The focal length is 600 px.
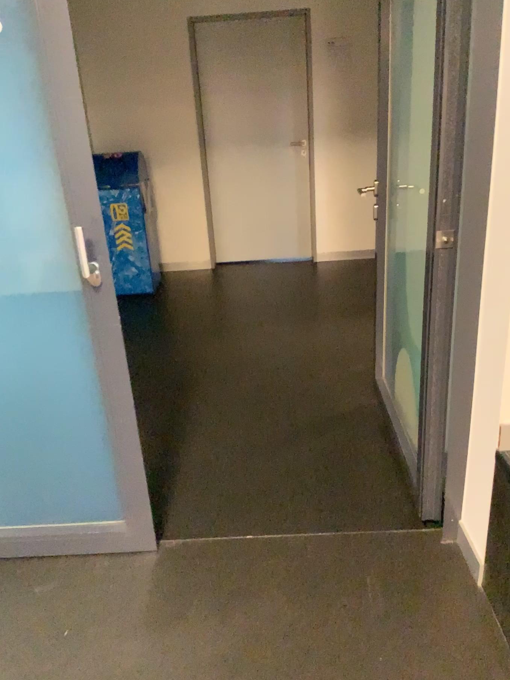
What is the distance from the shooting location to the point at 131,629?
1773 mm

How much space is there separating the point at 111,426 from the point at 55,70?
1.02 meters

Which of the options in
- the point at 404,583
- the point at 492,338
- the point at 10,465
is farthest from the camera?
the point at 10,465

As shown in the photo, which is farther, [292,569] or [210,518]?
[210,518]

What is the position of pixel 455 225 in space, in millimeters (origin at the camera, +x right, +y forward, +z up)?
(550, 1644, 313)

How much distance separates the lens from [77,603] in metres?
1.87

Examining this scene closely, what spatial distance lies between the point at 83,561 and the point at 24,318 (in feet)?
2.79

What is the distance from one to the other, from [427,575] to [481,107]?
137 cm

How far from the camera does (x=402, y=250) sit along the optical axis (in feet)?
8.56

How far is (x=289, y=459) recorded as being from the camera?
2.58 metres

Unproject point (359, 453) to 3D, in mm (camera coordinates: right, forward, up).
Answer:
(446, 2573, -484)

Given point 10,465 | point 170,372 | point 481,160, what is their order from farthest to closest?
1. point 170,372
2. point 10,465
3. point 481,160

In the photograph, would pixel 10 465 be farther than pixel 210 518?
No

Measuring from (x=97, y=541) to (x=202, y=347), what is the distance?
1860 millimetres

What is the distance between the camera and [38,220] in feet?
5.42

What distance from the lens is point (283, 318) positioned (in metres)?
4.14

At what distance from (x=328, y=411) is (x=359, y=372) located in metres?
0.46

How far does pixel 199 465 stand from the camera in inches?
101

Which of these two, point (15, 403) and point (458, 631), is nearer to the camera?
point (458, 631)

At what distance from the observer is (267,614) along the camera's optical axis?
1.79 meters

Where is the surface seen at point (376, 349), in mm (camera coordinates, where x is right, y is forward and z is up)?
(590, 2918, -47)

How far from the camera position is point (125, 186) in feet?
15.0

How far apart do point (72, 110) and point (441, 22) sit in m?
0.96
